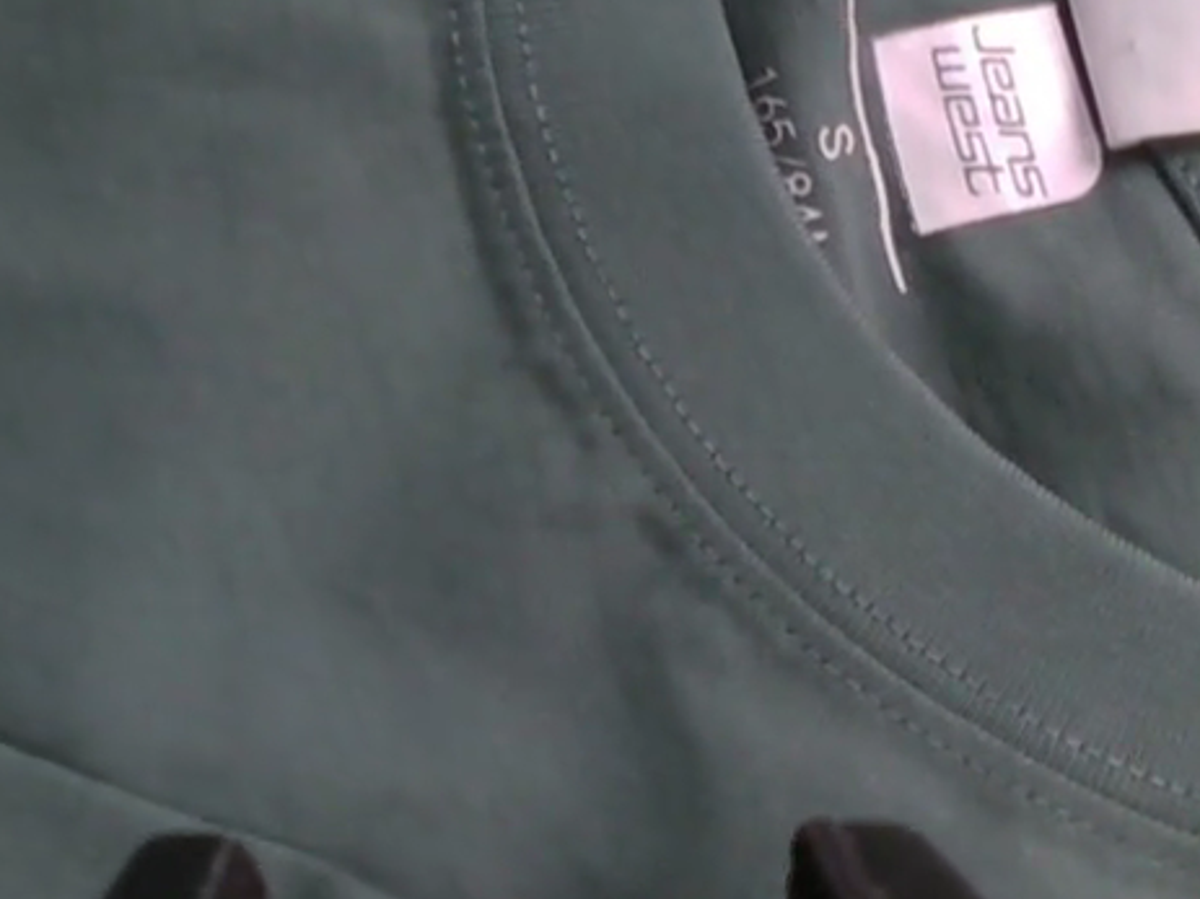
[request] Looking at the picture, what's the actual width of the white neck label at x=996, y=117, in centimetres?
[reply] 2.0 centimetres.
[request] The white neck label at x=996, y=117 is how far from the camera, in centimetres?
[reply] 23.3 centimetres.
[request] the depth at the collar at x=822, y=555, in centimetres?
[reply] 22.5 centimetres.
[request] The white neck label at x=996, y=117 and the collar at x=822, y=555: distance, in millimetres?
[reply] 47 millimetres.
